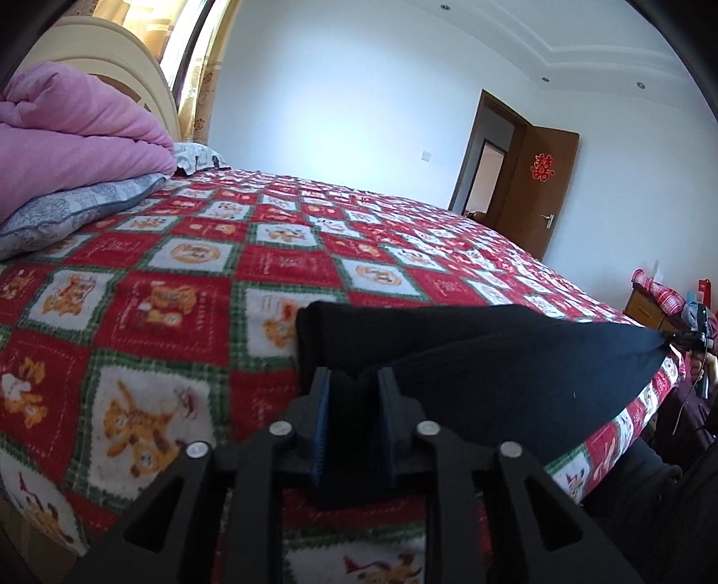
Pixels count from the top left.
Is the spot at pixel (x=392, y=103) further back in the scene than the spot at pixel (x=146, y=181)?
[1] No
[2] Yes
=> [2] Yes
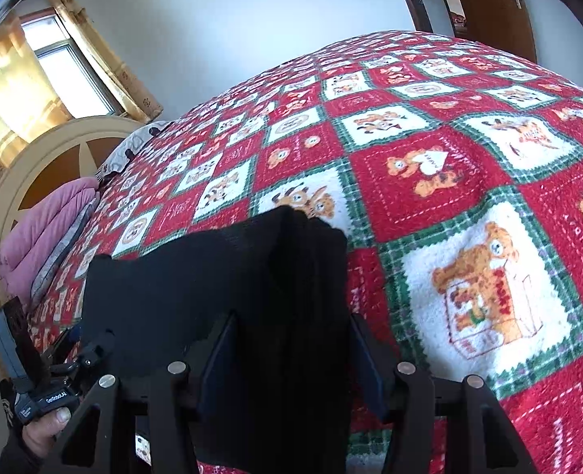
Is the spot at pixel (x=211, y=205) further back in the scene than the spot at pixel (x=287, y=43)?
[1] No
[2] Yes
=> [1] No
